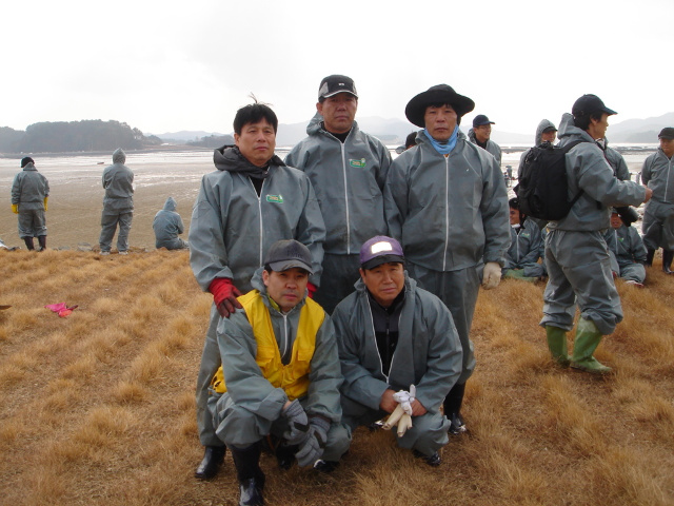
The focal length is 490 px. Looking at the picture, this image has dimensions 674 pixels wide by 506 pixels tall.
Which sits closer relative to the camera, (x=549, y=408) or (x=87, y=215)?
(x=549, y=408)

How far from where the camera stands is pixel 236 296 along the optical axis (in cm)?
293

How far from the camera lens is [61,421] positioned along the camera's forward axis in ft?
12.5

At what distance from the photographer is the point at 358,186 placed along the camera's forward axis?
329 centimetres

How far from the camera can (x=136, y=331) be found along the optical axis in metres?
5.91

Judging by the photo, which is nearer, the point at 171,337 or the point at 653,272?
the point at 171,337

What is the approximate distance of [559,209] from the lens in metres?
4.02

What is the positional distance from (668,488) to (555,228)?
214 cm

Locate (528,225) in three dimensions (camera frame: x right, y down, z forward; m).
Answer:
(3.13, -0.46, 8.03)

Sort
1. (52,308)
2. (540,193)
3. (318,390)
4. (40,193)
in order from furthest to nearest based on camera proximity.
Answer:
(40,193) > (52,308) > (540,193) > (318,390)

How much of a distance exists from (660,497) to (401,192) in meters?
2.23

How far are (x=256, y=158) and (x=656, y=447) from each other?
3.14m

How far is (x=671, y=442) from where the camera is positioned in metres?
3.18

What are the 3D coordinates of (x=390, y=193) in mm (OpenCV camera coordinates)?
(368, -412, 3396)

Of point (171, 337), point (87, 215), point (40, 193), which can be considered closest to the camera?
point (171, 337)

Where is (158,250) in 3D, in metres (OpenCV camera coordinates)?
(-4.36, -0.06, 11.99)

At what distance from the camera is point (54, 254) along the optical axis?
10.5 meters

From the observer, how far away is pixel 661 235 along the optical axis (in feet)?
26.0

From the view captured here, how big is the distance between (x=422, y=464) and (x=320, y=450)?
2.49 ft

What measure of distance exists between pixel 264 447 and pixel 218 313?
1.03 meters

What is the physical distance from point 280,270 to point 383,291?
0.67m

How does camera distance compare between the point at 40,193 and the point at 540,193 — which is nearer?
the point at 540,193

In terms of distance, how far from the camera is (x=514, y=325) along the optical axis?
18.8 ft
